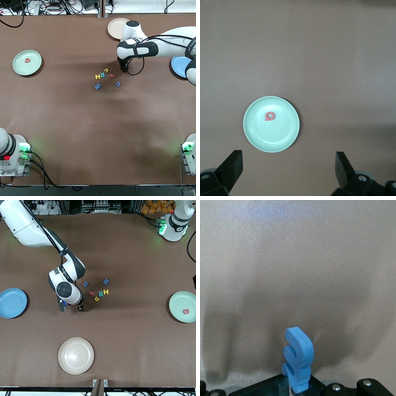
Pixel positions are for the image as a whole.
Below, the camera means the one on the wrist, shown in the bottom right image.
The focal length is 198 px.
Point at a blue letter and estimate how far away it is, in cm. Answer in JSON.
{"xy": [297, 359], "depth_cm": 11.9}
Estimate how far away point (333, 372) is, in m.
0.153
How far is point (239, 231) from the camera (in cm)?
12.1
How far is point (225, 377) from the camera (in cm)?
14.2
